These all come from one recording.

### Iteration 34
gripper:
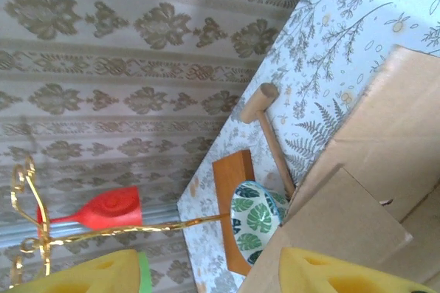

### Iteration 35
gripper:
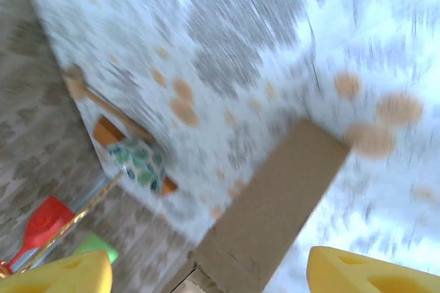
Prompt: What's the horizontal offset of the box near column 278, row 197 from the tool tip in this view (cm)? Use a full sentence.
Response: The off-center distance of the box near column 278, row 197 from the gripper centerline is 5.4cm right.

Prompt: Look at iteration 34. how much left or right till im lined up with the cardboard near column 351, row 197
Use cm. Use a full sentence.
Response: Measured sideways from the fingers, the position of the cardboard near column 351, row 197 is 6.9cm right.

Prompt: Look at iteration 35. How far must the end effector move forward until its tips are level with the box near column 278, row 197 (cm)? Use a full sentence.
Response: Along the tool axis, the box near column 278, row 197 sits beyond the tool tip by 11.4cm.

